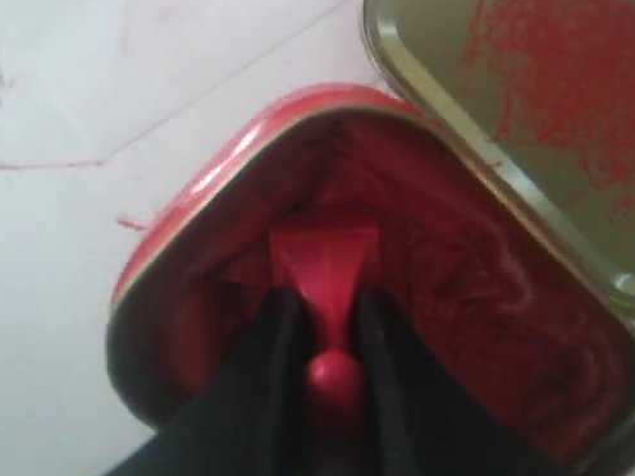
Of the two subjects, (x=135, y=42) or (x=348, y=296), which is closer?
(x=348, y=296)

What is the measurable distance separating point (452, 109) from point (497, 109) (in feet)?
0.041

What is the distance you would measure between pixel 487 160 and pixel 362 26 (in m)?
0.052

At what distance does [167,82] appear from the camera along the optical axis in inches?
7.20

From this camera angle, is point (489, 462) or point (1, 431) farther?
point (1, 431)

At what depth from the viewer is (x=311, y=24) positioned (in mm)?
178

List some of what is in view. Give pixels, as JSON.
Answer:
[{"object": "rounded red-filled metal ink tin", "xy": [164, 250]}]

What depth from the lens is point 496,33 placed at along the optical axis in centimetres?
17.3

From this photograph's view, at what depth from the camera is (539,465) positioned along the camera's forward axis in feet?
0.241

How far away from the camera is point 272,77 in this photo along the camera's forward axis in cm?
18.1

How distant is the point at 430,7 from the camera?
0.571 ft

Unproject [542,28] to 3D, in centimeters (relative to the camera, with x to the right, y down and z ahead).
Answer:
(6.2, -5.8, 17.2)

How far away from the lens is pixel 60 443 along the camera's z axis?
20.1cm

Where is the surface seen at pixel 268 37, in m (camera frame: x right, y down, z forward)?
(-0.014, -0.058, 0.179)

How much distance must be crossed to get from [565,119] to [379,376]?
11.3cm

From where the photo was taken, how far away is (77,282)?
0.193 m

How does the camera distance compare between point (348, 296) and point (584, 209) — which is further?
point (584, 209)

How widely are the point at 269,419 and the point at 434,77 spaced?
0.124 meters
